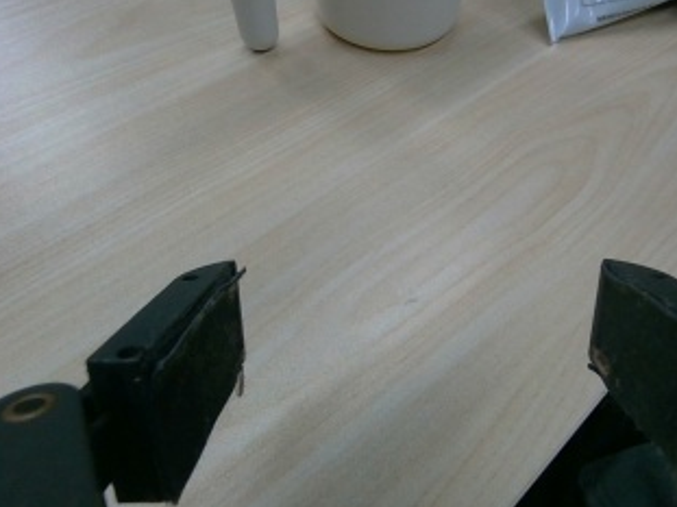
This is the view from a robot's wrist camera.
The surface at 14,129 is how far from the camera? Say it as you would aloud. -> One hundred ninety-four millimetres
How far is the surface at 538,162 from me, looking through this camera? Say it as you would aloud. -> One hundred seventy-eight millimetres
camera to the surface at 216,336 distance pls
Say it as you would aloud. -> Eighty-six millimetres
